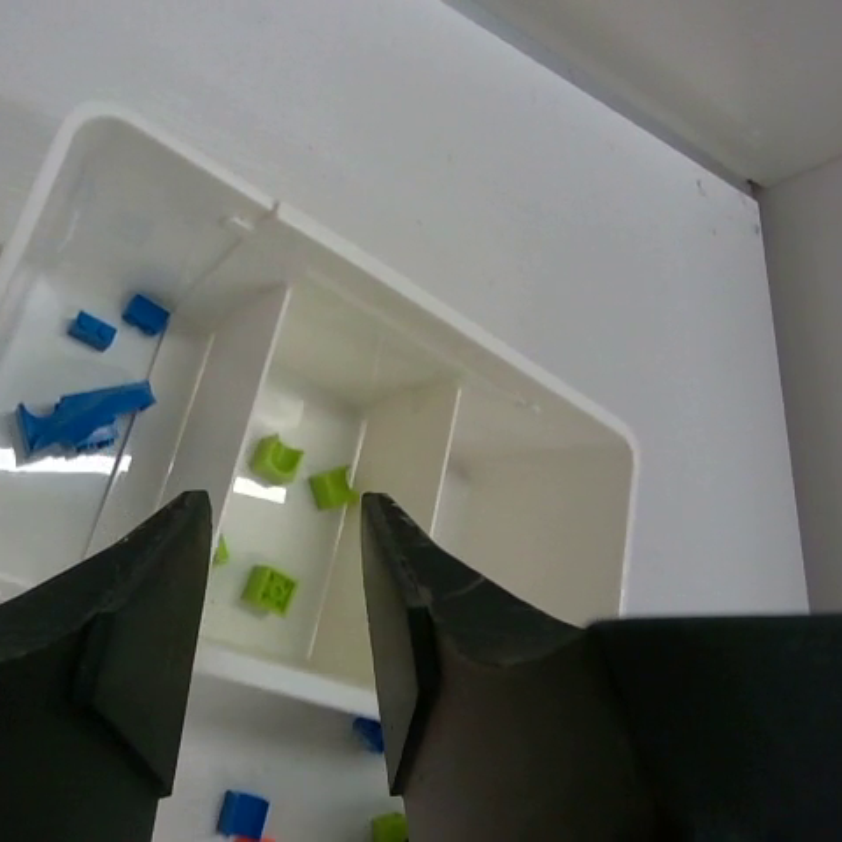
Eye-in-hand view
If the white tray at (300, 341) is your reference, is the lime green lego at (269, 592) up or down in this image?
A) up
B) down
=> B
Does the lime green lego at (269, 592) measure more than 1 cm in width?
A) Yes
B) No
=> A
